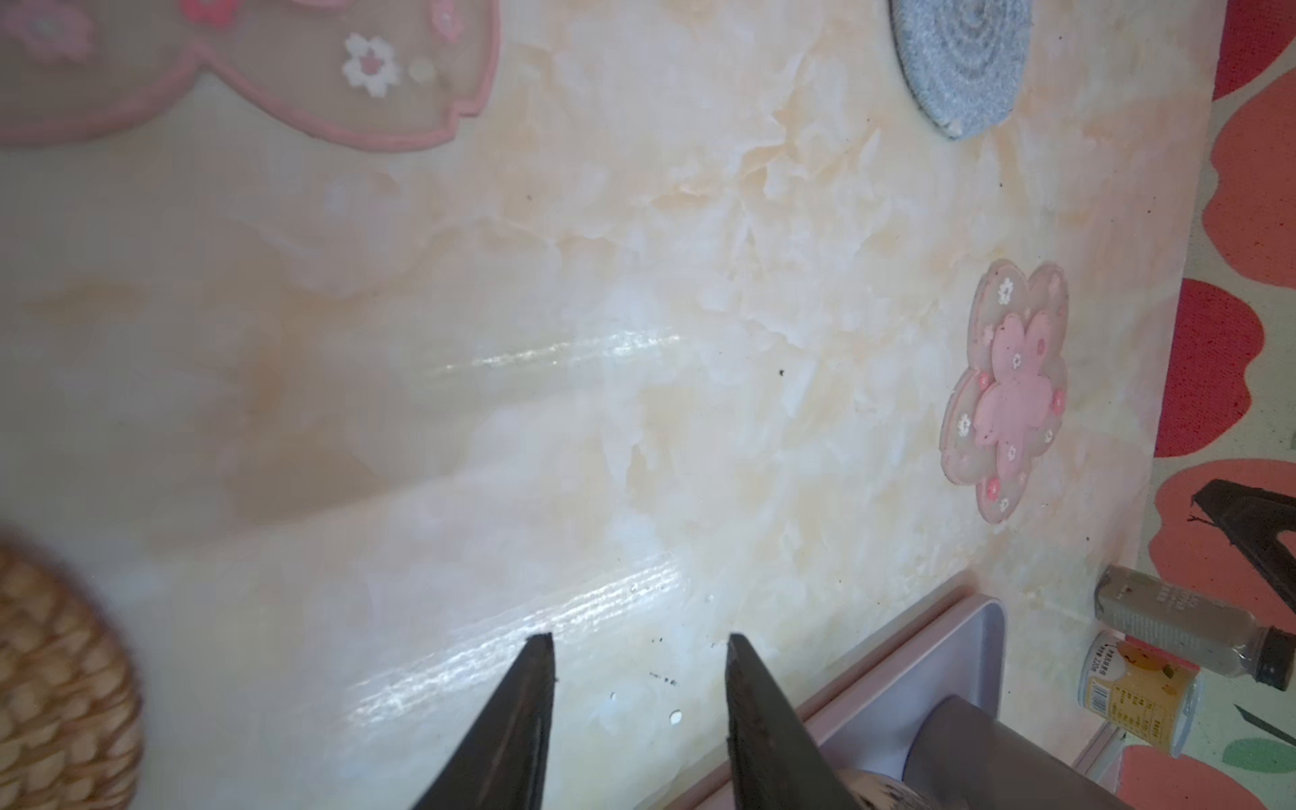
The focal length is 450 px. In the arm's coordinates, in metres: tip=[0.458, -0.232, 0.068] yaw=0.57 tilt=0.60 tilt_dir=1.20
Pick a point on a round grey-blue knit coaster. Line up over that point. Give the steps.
Round grey-blue knit coaster: pixel (960, 40)
Spot straight below the gripper: (548, 550)
Offset right in the image ≈ 0.187 m
Offset up in the image ≈ 0.181 m
Image right, in the arm's axes = (cos(yaw), sin(yaw)) = (cos(0.57), sin(0.57)) = (0.842, 0.540)
Image up, in the arm's axes = (-sin(yaw), cos(yaw)) = (-0.540, 0.842)
Move = offset right × image right + offset up × image up = 0.187 × (0.842, 0.540) + 0.181 × (-0.540, 0.842) = (0.060, 0.253) m
New position = tip + move = (0.458, -0.232) + (0.060, 0.253) = (0.518, 0.021) m
Distance to move = √(0.060² + 0.253²) = 0.260 m
Lined up already (within 0.02 m)? 0.260 ≥ 0.02, so no
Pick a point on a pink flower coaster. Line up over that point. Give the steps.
Pink flower coaster: pixel (1006, 409)
Spot straight below the gripper: (548, 550)
Offset right in the image ≈ 0.293 m
Offset up in the image ≈ 0.019 m
Image right, in the arm's axes = (cos(yaw), sin(yaw)) = (cos(0.57), sin(0.57)) = (0.842, 0.540)
Image up, in the arm's axes = (-sin(yaw), cos(yaw)) = (-0.540, 0.842)
Move = offset right × image right + offset up × image up = 0.293 × (0.842, 0.540) + 0.019 × (-0.540, 0.842) = (0.236, 0.174) m
New position = tip + move = (0.458, -0.232) + (0.236, 0.174) = (0.694, -0.058) m
Distance to move = √(0.236² + 0.174²) = 0.293 m
Lined up already (within 0.02 m)? 0.293 ≥ 0.02, so no
